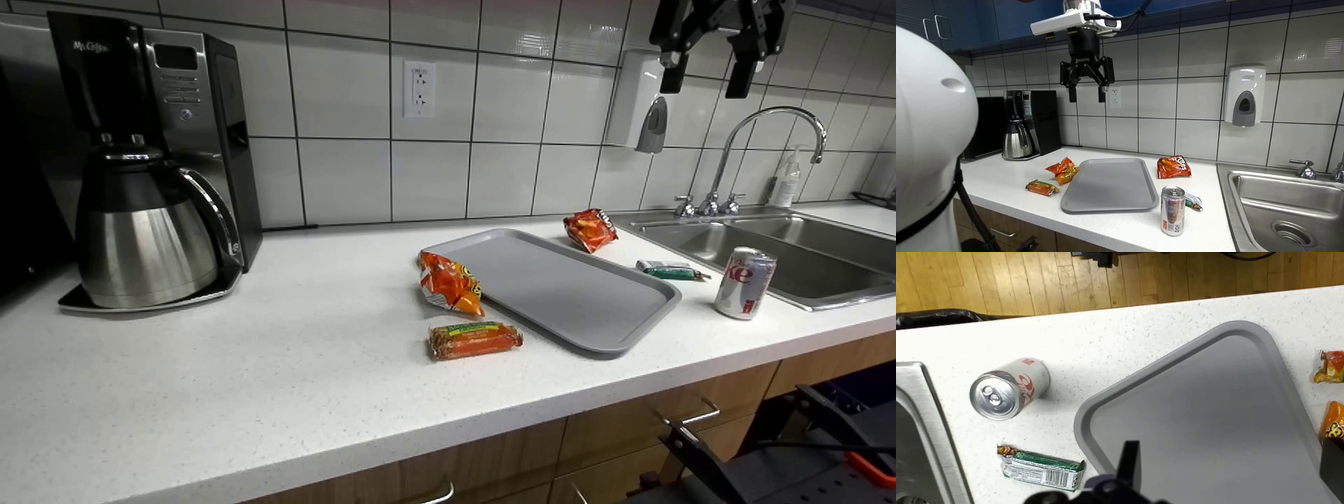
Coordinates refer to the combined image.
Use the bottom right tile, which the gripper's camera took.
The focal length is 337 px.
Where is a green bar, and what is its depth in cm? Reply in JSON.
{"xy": [1043, 470], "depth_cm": 49.3}
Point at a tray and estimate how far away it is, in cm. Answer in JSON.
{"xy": [1211, 413], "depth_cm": 48.7}
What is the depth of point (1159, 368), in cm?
44.9
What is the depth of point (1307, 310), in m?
0.443
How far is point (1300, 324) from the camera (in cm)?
44.9
